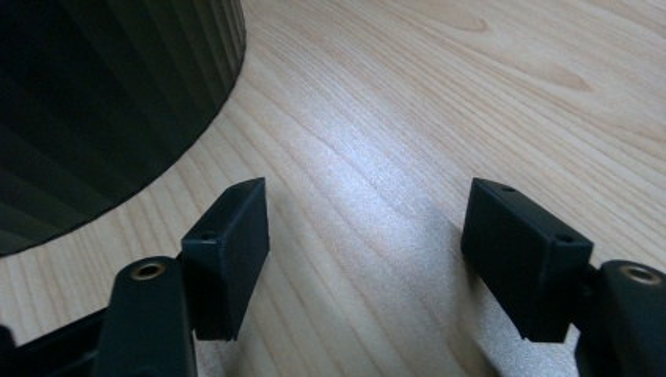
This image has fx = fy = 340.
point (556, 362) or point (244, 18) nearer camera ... point (556, 362)
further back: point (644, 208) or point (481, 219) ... point (644, 208)
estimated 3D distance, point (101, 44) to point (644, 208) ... 7 inches
